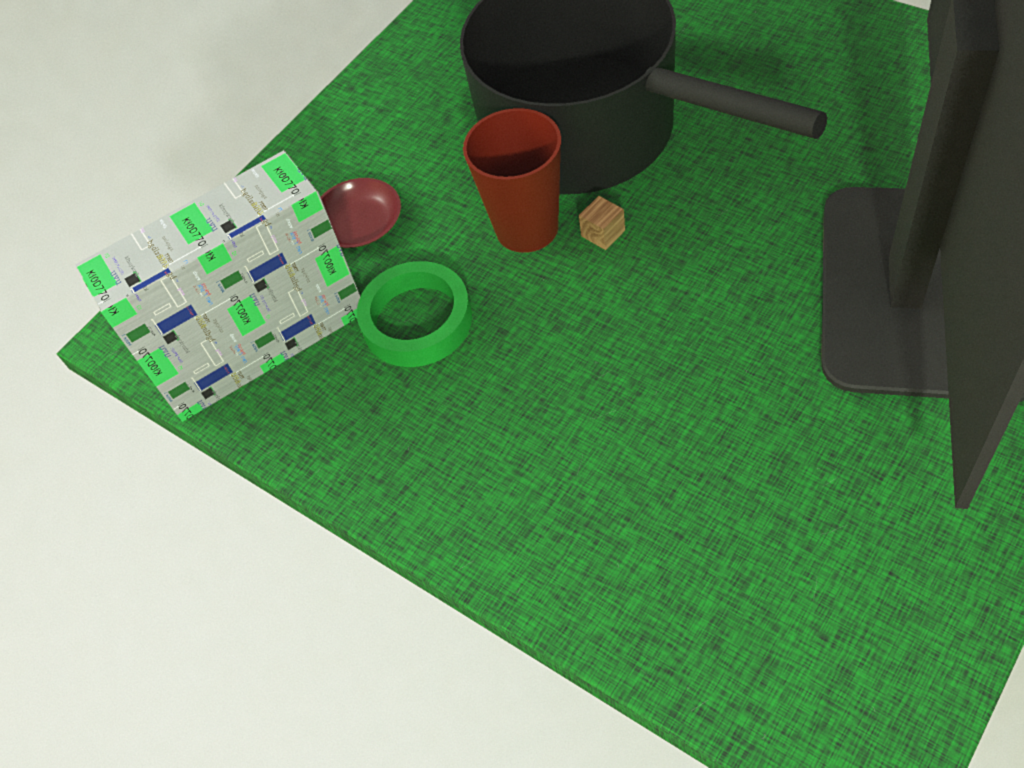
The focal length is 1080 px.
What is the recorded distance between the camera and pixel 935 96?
0.759 m

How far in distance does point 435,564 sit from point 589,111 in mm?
415

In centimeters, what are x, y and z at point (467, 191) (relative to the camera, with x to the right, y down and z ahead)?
(-4.4, -18.9, 106.4)

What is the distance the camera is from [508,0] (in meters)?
1.065

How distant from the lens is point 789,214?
0.995 metres

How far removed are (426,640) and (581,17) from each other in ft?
3.116

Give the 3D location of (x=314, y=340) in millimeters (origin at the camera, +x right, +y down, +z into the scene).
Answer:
(-179, -39, 982)

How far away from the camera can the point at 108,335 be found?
1.023m

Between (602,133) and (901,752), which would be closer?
(901,752)

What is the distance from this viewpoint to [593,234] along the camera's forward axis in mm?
995

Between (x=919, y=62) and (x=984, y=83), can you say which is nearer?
(x=984, y=83)

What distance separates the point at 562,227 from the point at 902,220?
305mm

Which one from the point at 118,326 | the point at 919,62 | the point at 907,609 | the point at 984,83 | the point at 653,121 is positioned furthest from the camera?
the point at 919,62

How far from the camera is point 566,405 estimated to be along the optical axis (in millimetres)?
913

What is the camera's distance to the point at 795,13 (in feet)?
3.749

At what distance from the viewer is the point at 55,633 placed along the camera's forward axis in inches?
67.89

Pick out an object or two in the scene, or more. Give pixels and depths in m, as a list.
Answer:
- cube (602, 222): 0.981 m
- bowl (361, 210): 1.063 m

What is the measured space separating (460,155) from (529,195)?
0.600 feet
